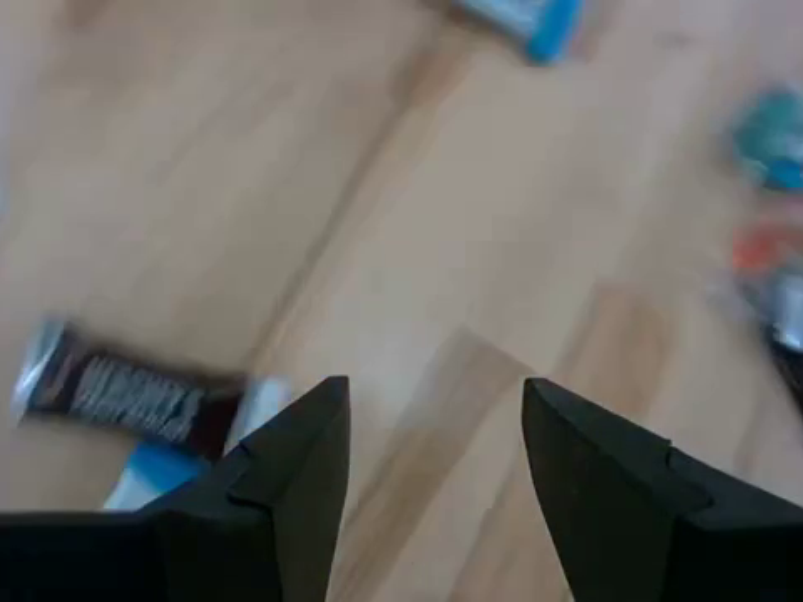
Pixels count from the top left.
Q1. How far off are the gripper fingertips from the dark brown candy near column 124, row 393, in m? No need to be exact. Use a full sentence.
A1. The gap from the gripper tips to the dark brown candy near column 124, row 393 is around 0.10m.

